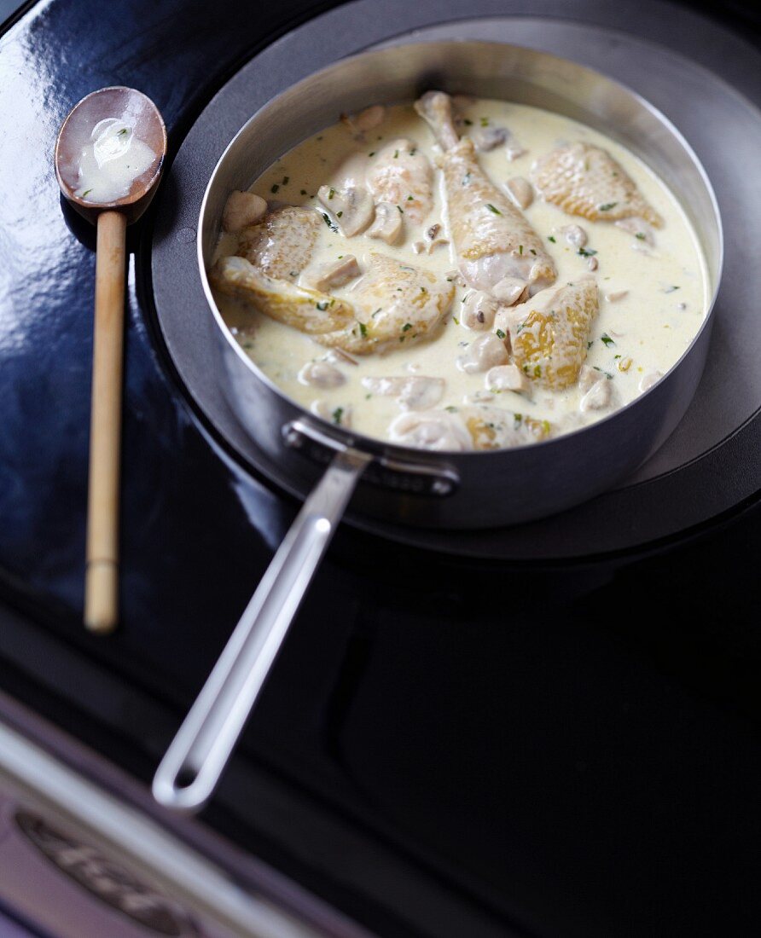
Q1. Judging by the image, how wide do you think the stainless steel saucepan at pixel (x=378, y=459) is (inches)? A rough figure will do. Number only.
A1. 9

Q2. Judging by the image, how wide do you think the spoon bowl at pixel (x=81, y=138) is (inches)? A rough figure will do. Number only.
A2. 2

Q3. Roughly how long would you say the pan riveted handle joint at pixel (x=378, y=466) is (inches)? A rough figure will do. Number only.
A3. 3

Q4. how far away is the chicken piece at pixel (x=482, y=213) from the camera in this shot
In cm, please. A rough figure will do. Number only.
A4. 80

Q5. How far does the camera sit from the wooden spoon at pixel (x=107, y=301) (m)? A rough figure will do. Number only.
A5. 0.75

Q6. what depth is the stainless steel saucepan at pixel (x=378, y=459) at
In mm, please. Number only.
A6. 669

